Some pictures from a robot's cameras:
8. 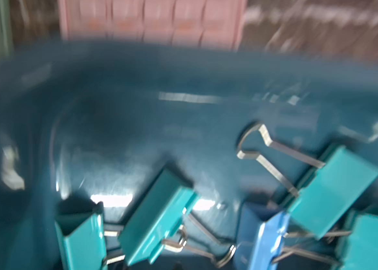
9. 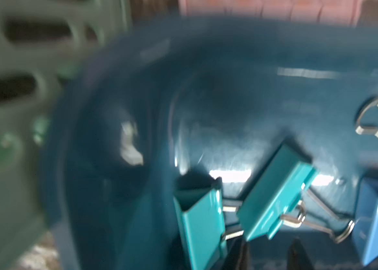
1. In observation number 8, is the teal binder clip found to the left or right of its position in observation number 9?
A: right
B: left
B
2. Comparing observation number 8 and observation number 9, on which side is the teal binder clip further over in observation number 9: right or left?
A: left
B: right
B
